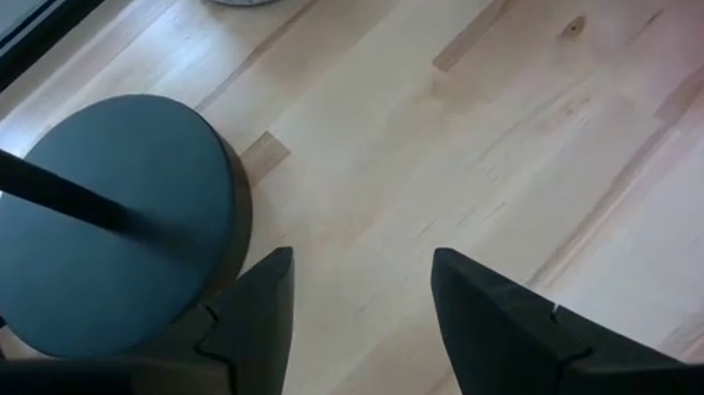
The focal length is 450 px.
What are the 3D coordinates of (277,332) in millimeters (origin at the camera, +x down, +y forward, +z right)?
(26, 85, -14)

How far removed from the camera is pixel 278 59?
0.286m

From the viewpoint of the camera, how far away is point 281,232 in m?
0.251

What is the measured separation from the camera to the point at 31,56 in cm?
31.5

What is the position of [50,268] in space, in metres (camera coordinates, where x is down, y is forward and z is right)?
(0.039, 0.234, -0.163)

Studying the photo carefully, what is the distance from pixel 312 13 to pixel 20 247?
0.224 m

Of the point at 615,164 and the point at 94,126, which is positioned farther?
the point at 94,126

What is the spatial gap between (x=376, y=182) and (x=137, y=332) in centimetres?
14.5

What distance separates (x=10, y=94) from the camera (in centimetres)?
31.2

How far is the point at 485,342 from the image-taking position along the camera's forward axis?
0.266 ft

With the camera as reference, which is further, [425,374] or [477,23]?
[477,23]

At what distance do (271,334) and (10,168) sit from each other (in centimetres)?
15.9

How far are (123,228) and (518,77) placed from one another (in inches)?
9.15

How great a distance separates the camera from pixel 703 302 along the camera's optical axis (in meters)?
0.211

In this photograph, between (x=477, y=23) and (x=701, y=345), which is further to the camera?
(x=477, y=23)

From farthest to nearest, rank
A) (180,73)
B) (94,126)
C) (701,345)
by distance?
(180,73) → (94,126) → (701,345)

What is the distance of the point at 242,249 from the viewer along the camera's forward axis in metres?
0.242

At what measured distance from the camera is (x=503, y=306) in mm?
77

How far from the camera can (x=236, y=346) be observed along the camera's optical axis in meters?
0.062

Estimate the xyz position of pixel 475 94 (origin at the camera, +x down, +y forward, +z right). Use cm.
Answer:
(-5.8, 25.8, 6.9)

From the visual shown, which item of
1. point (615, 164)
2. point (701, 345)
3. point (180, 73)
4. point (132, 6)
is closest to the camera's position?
point (701, 345)

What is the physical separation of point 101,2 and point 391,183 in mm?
264

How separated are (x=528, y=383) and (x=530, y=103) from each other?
0.694 feet
